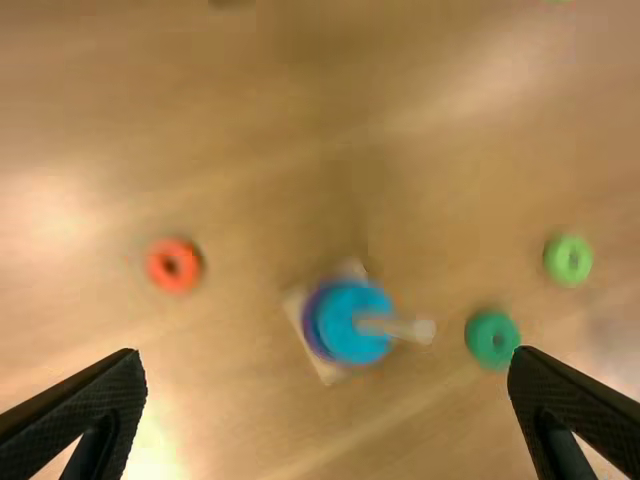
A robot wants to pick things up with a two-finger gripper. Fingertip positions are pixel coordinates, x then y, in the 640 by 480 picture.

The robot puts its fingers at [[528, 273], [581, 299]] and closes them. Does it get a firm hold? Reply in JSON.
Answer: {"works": false, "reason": "slips"}

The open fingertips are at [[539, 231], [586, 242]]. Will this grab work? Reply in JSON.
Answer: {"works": false, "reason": "slips"}

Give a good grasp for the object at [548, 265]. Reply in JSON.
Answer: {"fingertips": [[554, 230], [567, 292]]}

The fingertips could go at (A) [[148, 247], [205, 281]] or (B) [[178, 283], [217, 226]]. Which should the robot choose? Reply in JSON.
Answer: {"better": "A", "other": "finger_hits_object"}

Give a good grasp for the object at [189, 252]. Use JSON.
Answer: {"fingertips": [[153, 295], [197, 238]]}

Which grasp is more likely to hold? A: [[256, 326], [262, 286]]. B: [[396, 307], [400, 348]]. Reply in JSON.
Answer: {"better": "B", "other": "misses"}

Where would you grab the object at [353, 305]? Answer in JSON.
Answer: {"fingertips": [[392, 356], [399, 299]]}

